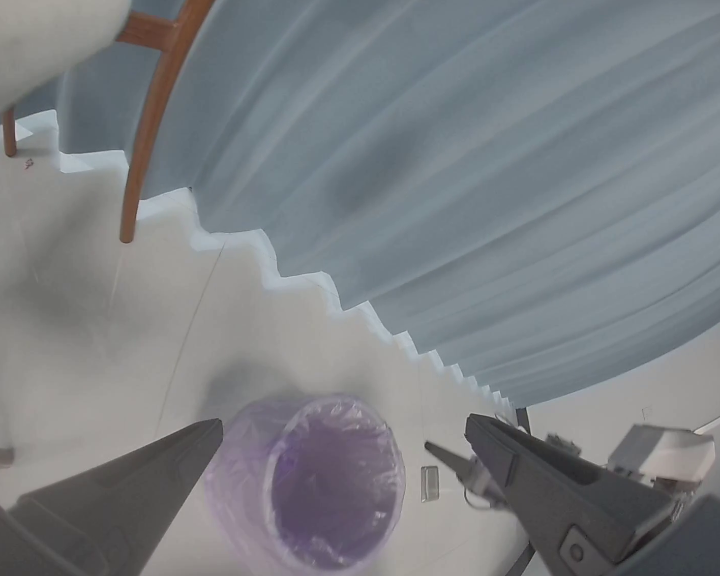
The range from the camera to the spot at (x=449, y=357) is 108.3cm.
The range from the camera to the spot at (x=454, y=223) is 55.5cm.
The range from the camera to the spot at (x=316, y=192) is 53.1cm.
The range from the camera to the spot at (x=278, y=100) is 33.7cm.
The range from the camera to the spot at (x=370, y=388) is 73.8cm.
The range from the camera to the spot at (x=266, y=315) is 57.7cm.
Relative to the camera, the spot at (x=411, y=471) sits at a depth of 71.7cm.
